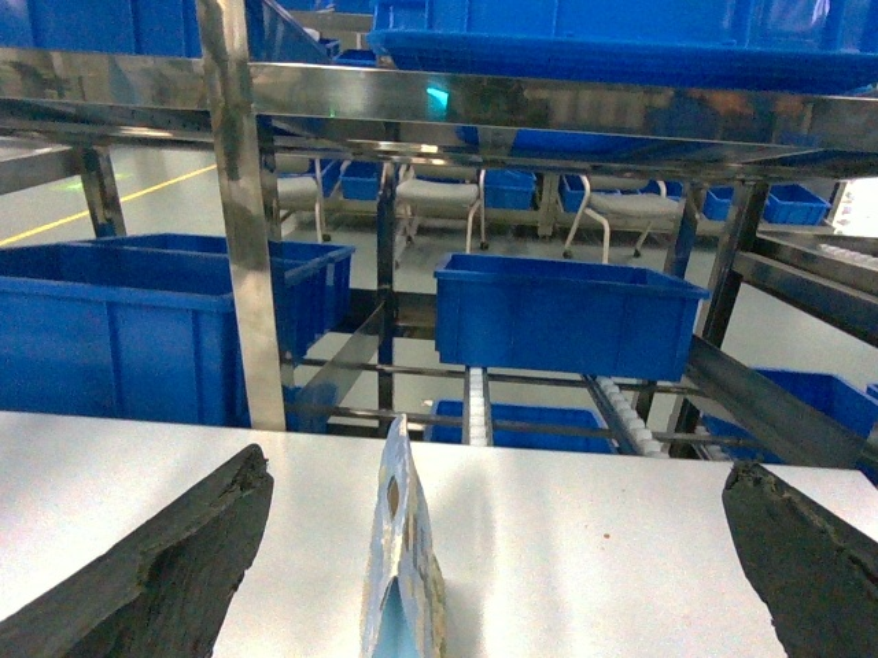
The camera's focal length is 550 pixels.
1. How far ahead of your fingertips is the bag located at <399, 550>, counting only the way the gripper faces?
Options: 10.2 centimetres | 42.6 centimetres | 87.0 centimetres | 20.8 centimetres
10.2 centimetres
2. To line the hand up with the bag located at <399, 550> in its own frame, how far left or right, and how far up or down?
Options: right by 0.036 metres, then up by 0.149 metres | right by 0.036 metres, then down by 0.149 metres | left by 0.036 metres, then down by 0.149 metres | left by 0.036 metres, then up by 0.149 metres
left by 0.036 metres, then down by 0.149 metres
